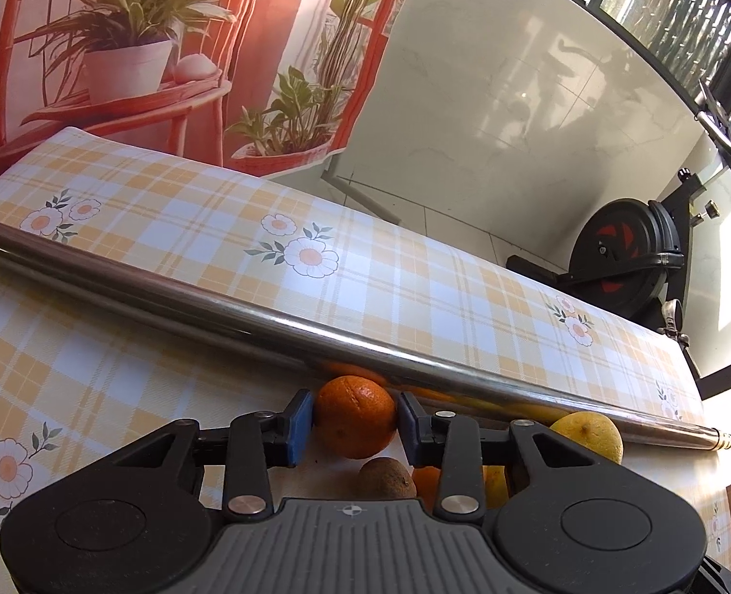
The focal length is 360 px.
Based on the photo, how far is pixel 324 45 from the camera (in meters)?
0.637

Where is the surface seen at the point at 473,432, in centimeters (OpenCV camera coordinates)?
(2.9, 3.6, 9.0)

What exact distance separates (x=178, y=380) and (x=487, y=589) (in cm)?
16.2

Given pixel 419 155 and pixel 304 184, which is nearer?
pixel 304 184

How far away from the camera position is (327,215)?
0.955 ft

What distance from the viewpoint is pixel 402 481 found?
5.55 inches

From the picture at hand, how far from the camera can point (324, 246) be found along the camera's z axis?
26.1cm

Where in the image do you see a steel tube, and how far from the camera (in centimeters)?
(312,334), 17.1 centimeters

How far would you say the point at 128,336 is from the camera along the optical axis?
0.526 feet

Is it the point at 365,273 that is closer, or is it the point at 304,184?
the point at 365,273

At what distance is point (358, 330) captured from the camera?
0.717 ft

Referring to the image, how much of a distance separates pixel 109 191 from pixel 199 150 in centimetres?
40.5

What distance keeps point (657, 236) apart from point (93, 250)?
125.7 cm

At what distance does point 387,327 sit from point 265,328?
87 mm

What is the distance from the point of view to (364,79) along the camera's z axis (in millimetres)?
832

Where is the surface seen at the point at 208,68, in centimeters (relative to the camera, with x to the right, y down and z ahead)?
(-24.8, -37.5, 46.1)

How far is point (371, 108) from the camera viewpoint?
3.439ft

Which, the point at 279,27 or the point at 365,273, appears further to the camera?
the point at 279,27
